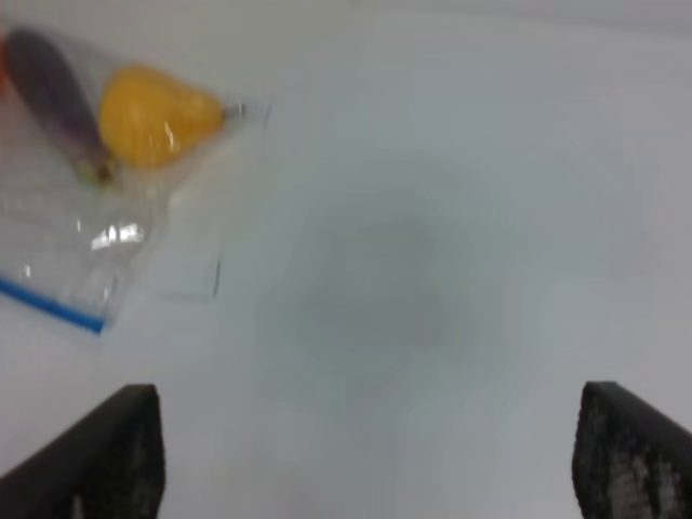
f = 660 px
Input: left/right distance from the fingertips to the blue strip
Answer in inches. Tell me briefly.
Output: Roughly 8.6 inches to the left for the blue strip.
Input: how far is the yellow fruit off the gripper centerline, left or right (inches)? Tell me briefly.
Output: 5.2 inches to the left or so.
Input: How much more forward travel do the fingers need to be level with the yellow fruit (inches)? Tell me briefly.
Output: 15.7 inches along the approach axis.
